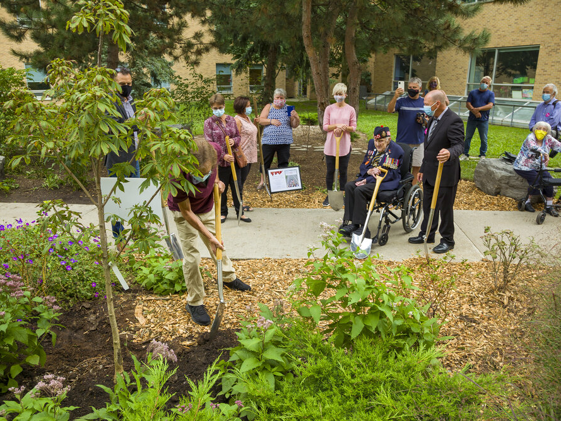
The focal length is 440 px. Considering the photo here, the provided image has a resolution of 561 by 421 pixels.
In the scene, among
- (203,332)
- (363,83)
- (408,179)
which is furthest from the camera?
(363,83)

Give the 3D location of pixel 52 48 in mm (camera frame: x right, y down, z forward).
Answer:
(-5148, -3638, 9805)

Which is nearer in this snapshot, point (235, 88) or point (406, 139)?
point (406, 139)

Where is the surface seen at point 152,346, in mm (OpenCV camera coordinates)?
(-881, 937, 3000)

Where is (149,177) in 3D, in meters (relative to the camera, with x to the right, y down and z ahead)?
(-0.75, -0.19, 2.50)

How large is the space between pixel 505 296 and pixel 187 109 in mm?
10353

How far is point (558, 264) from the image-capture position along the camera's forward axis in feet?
12.8

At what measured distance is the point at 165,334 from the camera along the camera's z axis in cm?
358

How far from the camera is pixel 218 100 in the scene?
6.11 metres

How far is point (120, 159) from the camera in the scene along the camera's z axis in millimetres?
5151

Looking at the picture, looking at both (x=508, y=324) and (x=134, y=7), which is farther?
(x=134, y=7)

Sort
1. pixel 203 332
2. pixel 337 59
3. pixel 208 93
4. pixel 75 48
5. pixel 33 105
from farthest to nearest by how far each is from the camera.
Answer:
pixel 337 59 > pixel 208 93 > pixel 75 48 > pixel 203 332 > pixel 33 105

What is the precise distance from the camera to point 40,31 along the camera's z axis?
32.4 feet

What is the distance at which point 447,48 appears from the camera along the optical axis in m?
11.6

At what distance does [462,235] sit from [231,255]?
319 cm

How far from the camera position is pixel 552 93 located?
9.02 meters

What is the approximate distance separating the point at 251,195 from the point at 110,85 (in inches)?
221

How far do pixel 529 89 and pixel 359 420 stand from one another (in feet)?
66.9

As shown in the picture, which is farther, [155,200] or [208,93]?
[208,93]

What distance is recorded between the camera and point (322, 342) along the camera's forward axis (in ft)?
8.98

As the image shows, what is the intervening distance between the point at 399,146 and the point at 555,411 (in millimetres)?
4242

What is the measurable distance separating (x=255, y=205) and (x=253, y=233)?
4.77 feet

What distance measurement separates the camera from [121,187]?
2.62 m
